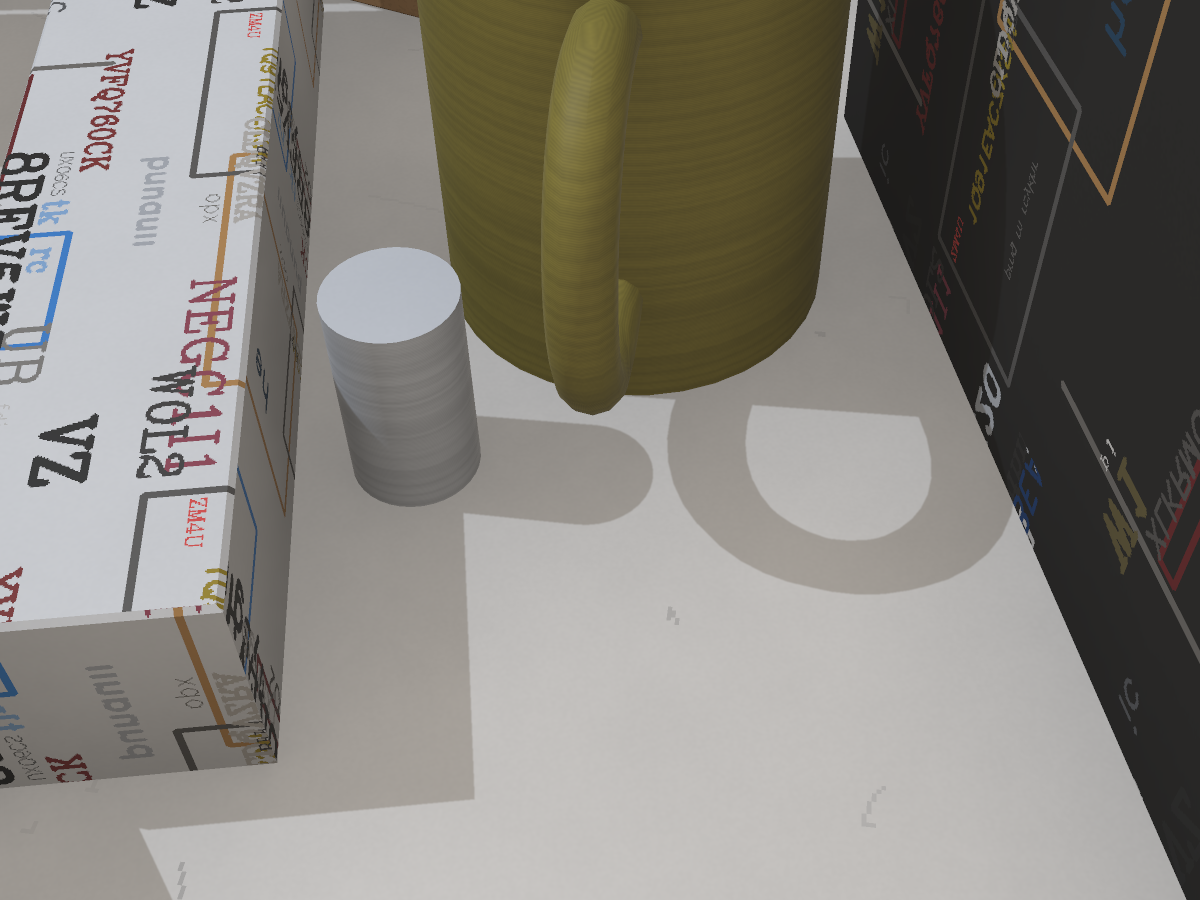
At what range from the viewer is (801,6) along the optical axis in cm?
20.7

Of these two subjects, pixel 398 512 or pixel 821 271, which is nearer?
pixel 398 512

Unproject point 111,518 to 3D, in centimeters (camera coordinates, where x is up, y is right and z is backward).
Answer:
(-0.9, -6.2, -18.8)

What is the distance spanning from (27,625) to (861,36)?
0.619ft

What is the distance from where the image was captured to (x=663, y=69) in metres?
0.204

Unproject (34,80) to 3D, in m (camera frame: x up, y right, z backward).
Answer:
(0.064, -0.097, -0.254)

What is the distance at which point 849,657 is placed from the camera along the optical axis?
21.5 centimetres

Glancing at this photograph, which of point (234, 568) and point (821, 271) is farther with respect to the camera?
point (821, 271)

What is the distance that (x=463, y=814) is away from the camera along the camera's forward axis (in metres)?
0.199

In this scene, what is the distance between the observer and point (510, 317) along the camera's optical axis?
24.9 cm

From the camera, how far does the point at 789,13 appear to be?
206mm

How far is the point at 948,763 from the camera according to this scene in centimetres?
20.3

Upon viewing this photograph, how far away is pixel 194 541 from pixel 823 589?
9.4 cm

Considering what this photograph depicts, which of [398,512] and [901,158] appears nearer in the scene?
[398,512]

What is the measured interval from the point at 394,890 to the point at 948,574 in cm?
9.4

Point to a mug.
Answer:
[684, 190]

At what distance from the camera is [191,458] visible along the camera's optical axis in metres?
0.194

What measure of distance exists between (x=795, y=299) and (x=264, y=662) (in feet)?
0.361
